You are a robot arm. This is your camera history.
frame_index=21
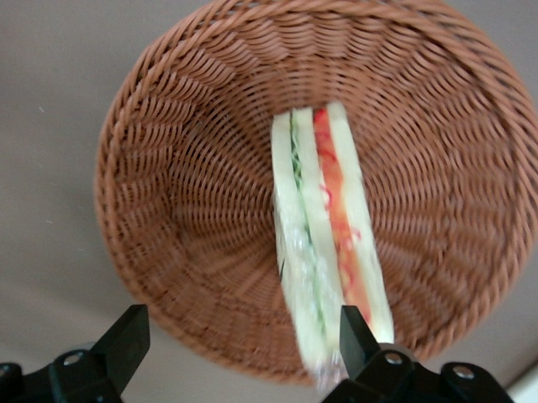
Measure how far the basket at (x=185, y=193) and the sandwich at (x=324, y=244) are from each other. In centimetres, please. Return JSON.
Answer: {"estimate_cm": 13.1}
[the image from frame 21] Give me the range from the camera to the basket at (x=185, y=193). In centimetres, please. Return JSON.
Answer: {"estimate_cm": 26.2}
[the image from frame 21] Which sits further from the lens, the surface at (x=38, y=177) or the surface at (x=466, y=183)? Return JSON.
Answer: {"estimate": "surface at (x=38, y=177)"}
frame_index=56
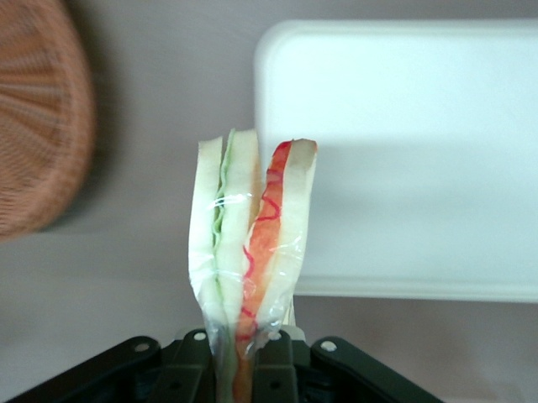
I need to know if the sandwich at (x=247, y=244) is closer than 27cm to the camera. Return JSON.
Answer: {"estimate": true}
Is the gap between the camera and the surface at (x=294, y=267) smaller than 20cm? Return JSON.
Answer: {"estimate": true}
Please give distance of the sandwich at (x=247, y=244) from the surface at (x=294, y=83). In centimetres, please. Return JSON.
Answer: {"estimate_cm": 21.8}
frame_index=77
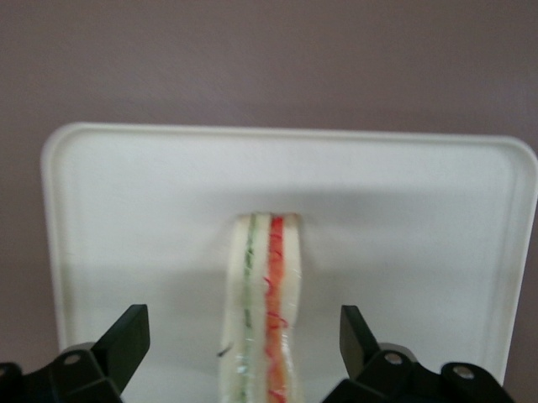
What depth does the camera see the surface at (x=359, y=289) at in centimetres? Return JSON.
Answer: {"estimate_cm": 27.7}
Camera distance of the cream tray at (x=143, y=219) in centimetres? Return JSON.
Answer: {"estimate_cm": 26.5}
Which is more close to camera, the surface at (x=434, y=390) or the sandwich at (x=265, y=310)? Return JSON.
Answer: {"estimate": "surface at (x=434, y=390)"}
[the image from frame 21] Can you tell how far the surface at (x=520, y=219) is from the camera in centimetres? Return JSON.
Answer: {"estimate_cm": 20.7}
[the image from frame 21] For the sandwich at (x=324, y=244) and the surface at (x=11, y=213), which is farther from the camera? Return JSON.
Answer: {"estimate": "surface at (x=11, y=213)"}
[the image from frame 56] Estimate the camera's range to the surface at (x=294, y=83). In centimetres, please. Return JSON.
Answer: {"estimate_cm": 29.6}
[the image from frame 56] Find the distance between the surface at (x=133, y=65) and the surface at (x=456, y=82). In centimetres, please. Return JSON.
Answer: {"estimate_cm": 29.2}
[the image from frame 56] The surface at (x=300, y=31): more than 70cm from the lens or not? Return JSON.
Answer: {"estimate": false}
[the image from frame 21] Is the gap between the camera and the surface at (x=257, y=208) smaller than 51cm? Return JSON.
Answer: {"estimate": true}
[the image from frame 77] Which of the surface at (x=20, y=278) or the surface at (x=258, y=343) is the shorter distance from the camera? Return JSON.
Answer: {"estimate": "surface at (x=258, y=343)"}
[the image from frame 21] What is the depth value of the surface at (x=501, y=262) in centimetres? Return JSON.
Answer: {"estimate_cm": 22.1}
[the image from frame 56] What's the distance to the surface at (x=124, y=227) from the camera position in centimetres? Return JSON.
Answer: {"estimate_cm": 35.5}
